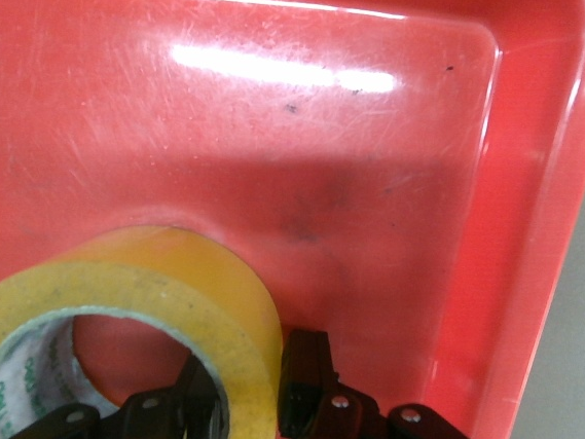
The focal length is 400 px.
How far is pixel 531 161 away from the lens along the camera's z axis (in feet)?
0.446

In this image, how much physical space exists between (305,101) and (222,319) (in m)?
0.085

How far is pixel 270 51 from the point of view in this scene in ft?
0.480

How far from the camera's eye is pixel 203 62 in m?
0.147

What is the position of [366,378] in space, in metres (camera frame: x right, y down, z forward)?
(0.033, 0.071, 0.176)

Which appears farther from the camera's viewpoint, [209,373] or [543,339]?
[543,339]

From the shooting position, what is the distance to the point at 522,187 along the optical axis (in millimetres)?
138

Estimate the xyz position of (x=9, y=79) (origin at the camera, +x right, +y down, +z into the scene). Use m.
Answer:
(-0.107, -0.053, 0.148)

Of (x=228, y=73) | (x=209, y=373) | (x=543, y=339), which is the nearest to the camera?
(x=209, y=373)

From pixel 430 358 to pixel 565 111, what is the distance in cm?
10.9

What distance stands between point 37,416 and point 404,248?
0.155 metres

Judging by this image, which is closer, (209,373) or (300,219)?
(209,373)

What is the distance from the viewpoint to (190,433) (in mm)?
116

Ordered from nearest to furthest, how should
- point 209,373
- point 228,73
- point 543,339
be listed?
point 209,373
point 228,73
point 543,339

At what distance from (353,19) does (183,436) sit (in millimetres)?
148

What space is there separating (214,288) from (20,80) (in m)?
0.111

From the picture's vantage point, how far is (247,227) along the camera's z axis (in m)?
0.161

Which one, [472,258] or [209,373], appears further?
[472,258]

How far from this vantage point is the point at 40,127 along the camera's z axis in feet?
0.499

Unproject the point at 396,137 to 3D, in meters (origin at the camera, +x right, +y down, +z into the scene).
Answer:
(0.039, -0.031, 0.153)

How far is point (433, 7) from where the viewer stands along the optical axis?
0.460 ft

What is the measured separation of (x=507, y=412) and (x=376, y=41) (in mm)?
146

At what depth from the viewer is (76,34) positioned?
0.145 m
